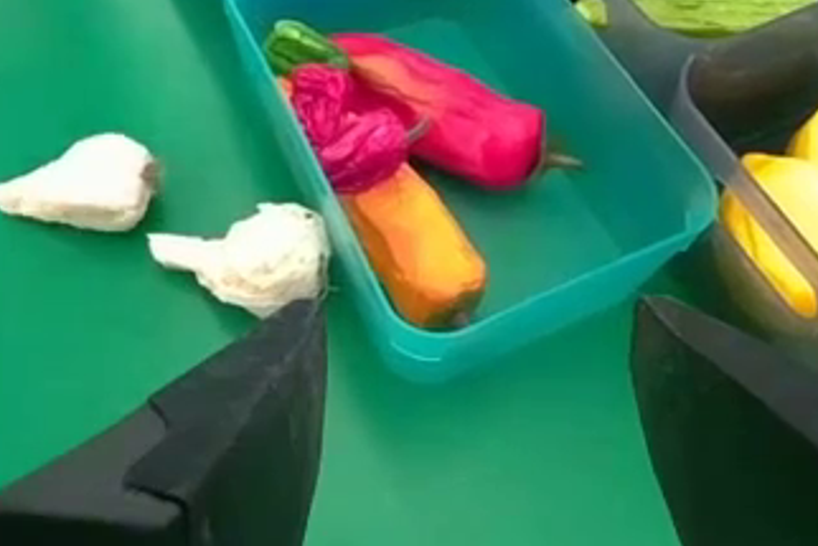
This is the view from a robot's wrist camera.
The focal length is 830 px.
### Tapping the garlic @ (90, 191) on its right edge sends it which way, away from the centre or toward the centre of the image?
Away from the centre

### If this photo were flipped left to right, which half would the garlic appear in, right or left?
Right

